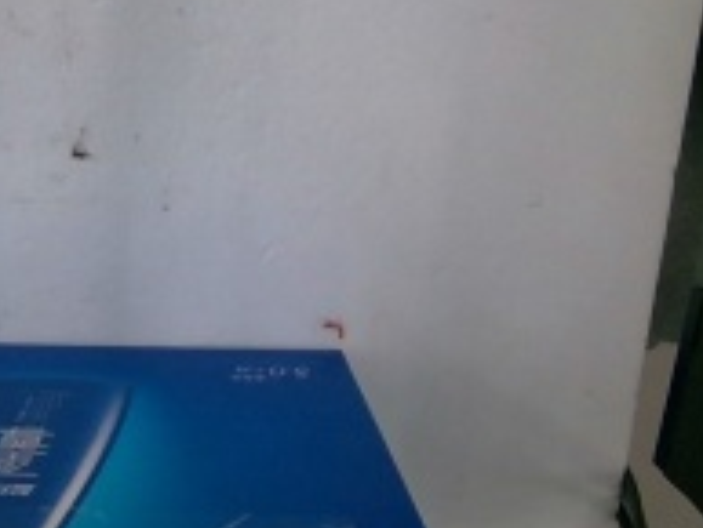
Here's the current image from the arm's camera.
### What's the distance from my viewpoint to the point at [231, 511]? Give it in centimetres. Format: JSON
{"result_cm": 21.8}

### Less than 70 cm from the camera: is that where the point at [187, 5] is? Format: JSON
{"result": true}

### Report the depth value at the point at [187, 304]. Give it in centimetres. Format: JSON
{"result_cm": 34.2}

